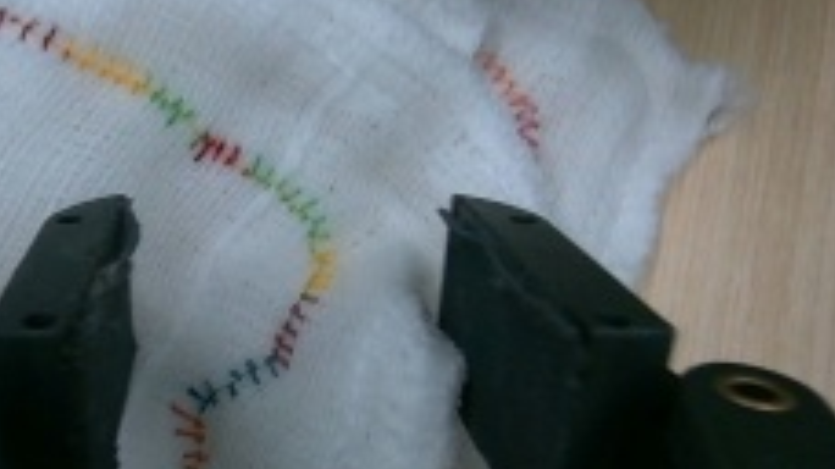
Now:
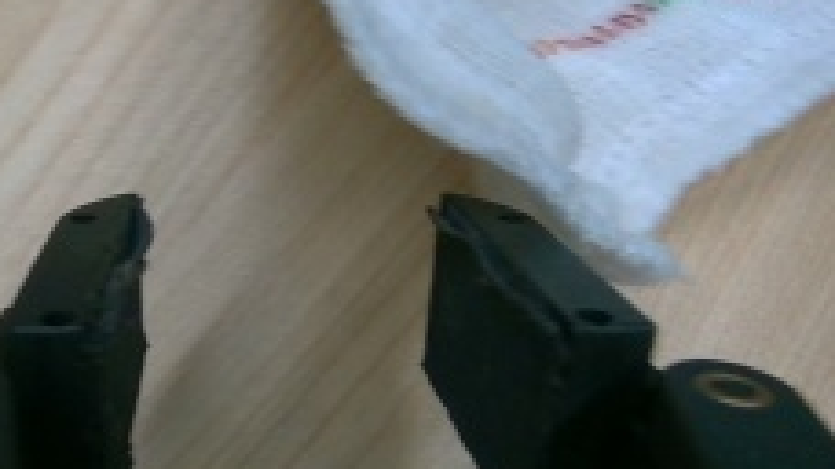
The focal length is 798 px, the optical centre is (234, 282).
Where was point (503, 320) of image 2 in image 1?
on the gripper
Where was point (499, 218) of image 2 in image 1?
on the gripper
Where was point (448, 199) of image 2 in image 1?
on the gripper
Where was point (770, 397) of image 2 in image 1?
on the gripper
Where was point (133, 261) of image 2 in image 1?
on the gripper
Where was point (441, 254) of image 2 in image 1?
on the gripper
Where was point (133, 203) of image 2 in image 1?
on the gripper
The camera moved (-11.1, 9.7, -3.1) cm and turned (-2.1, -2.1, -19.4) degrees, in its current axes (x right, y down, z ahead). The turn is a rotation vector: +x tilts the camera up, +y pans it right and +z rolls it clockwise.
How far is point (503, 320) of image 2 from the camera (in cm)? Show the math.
In image 1: it moves with the camera, so can't triangulate
Depth by eye ≈ 8.4 cm
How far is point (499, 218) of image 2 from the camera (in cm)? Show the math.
In image 1: it moves with the camera, so can't triangulate
Depth by eye ≈ 9.6 cm
